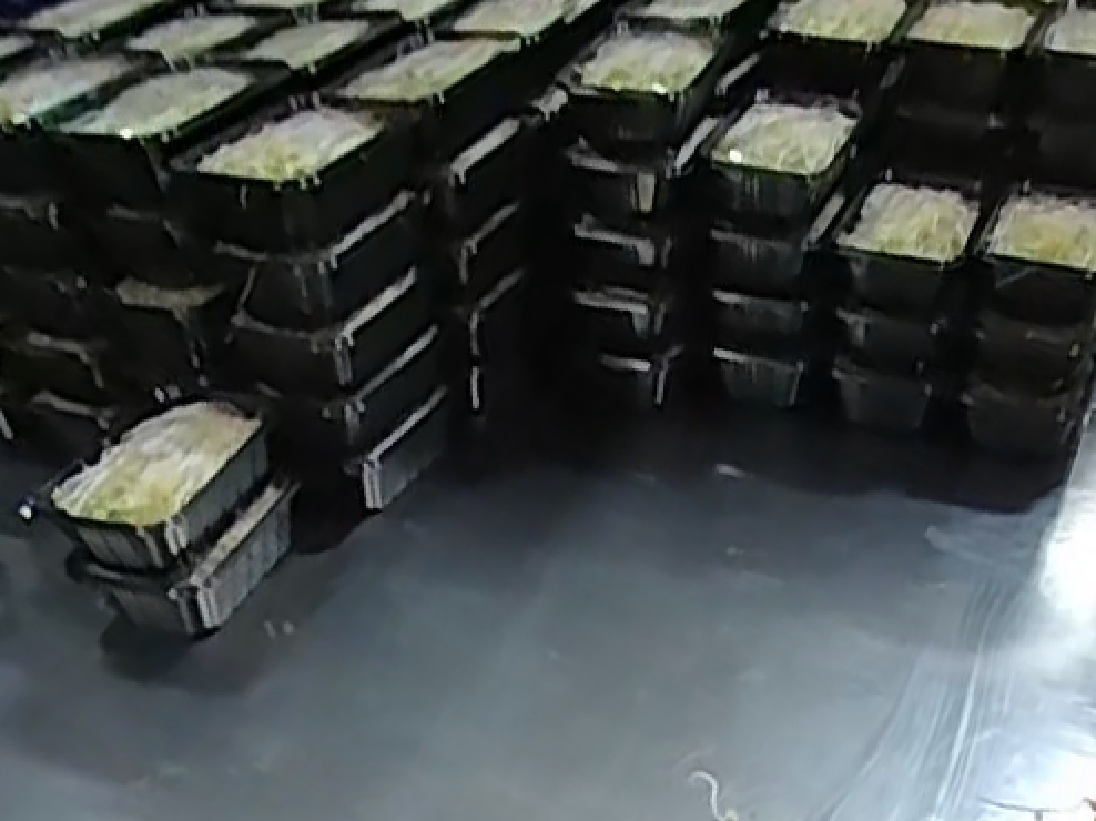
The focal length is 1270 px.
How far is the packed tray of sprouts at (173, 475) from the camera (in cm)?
95.9
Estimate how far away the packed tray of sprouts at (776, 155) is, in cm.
113.7
